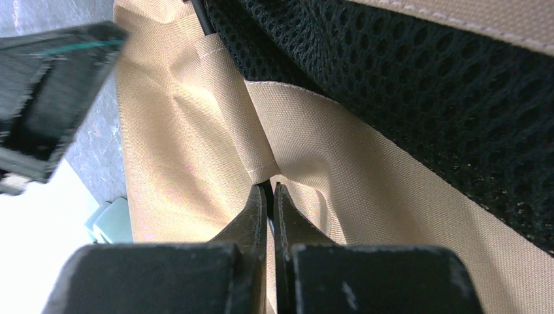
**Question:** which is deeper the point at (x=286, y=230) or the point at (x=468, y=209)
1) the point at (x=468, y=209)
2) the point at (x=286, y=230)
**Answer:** 1

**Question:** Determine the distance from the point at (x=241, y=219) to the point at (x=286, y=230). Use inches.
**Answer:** 0.7 inches

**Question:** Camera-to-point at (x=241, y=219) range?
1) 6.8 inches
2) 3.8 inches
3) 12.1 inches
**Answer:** 2

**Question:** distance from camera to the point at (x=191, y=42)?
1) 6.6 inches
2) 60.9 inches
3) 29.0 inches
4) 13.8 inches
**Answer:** 1

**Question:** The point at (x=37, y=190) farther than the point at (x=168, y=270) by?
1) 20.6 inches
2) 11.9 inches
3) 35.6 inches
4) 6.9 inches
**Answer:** 1

